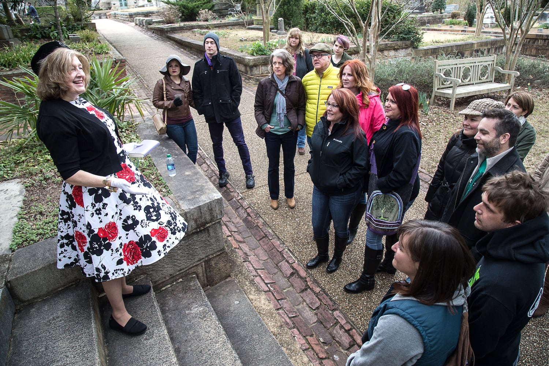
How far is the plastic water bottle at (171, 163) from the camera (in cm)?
346.7
